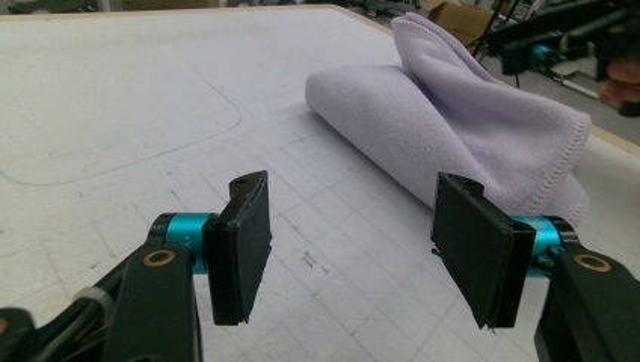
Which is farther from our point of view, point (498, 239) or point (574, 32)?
point (574, 32)

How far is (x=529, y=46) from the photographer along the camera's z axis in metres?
0.259

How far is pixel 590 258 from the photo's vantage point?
65 mm

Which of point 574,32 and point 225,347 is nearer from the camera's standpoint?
point 225,347

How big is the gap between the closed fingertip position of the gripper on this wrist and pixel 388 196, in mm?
109

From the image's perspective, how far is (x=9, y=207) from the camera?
15.3 cm

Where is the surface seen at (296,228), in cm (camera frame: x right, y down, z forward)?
(-1.3, 2.6, 18.0)

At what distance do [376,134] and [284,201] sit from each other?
0.076 m

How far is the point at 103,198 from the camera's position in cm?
16.8

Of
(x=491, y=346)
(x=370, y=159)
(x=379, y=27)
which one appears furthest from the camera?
(x=379, y=27)

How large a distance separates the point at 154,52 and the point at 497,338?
13.34 inches

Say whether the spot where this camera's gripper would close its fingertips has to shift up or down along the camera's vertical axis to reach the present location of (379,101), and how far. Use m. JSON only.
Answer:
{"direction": "up", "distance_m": 0.059}

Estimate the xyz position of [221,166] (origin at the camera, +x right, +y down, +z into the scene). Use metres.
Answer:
(-0.062, -0.009, 0.204)

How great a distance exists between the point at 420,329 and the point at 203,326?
9.6 cm

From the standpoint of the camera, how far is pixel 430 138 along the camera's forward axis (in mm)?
197

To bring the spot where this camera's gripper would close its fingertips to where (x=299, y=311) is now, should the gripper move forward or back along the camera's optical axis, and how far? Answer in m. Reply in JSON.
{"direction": "forward", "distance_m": 0.032}

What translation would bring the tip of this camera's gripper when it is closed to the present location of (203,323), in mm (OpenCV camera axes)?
(-57, 51, 19)

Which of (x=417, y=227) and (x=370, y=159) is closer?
(x=417, y=227)

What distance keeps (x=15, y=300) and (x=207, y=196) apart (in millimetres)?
88

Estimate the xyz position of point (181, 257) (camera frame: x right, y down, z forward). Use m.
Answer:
(-0.027, 0.015, 0.065)

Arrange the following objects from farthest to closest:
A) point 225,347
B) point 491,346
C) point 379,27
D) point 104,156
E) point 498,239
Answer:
point 379,27
point 104,156
point 491,346
point 225,347
point 498,239

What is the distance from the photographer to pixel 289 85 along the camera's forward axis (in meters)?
0.305

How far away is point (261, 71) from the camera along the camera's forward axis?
31.5cm

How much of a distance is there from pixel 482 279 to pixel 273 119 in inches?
8.19

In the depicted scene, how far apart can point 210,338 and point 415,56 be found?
0.223m

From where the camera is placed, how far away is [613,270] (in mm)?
62

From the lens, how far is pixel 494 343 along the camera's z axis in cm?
15.3
